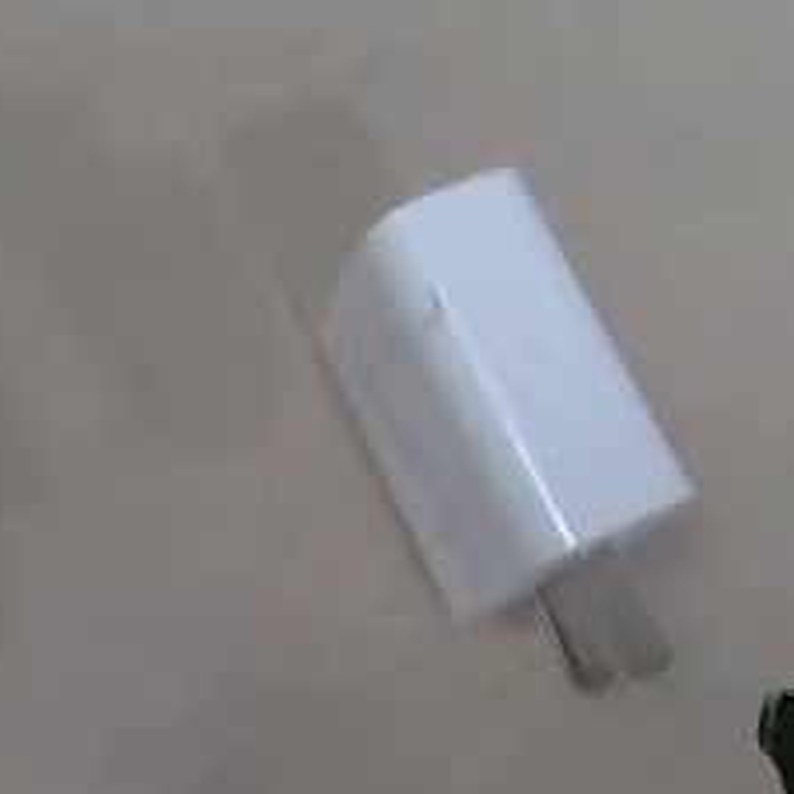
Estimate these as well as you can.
What's the minimum gripper opening that fits around the white charger (mm)?
=> 34 millimetres
